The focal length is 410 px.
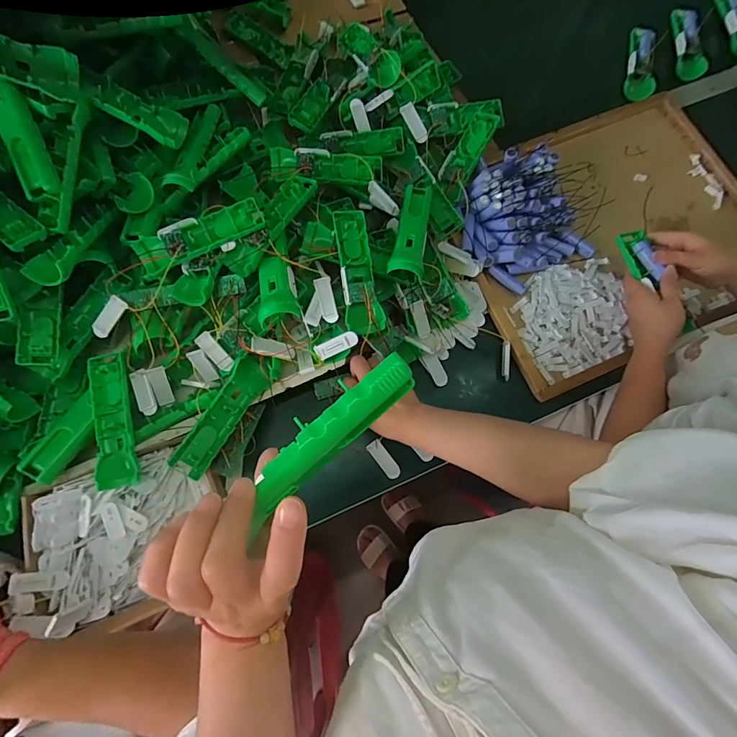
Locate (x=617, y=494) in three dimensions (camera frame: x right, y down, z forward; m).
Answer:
(0.165, 0.084, 0.275)

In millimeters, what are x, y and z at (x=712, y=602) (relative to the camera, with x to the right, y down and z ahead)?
(156, 106, 187)

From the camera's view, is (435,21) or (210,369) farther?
(435,21)

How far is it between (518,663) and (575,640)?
0.03m

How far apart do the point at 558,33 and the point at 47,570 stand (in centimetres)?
122.2

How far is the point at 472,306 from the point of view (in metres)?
0.59

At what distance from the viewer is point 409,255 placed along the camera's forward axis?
53.6 centimetres

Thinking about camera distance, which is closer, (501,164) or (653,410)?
(653,410)

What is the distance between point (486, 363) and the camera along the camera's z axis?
60.0 cm

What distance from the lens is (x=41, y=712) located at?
32.7 cm

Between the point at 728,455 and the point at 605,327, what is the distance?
1.252 feet

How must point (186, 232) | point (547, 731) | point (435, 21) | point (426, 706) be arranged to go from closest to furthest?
1. point (547, 731)
2. point (426, 706)
3. point (186, 232)
4. point (435, 21)

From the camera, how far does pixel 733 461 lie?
0.805 ft

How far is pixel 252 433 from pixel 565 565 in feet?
1.32

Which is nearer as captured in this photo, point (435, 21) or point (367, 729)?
point (367, 729)

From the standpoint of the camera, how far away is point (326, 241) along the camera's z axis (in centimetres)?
54.9

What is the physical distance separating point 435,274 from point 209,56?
405 mm

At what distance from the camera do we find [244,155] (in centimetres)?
58.0

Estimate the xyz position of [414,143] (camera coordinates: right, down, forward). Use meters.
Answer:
(0.064, -0.317, 0.583)

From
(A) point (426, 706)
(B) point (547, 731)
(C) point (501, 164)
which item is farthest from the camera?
(C) point (501, 164)

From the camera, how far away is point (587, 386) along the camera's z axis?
591 millimetres

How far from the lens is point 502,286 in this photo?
1.979 ft

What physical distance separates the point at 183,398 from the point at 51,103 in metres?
0.34
